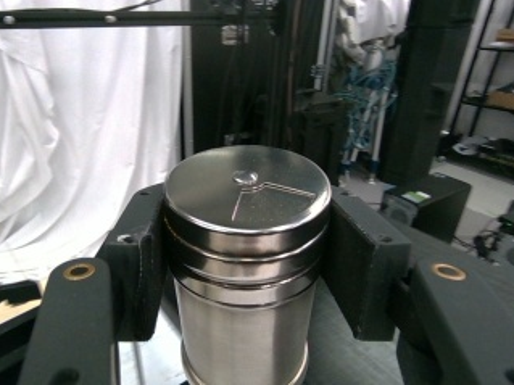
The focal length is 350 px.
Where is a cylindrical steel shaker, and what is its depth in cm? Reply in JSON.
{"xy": [245, 192], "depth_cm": 8.3}
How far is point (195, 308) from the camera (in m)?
0.085
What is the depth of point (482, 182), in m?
2.388
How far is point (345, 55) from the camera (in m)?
2.375
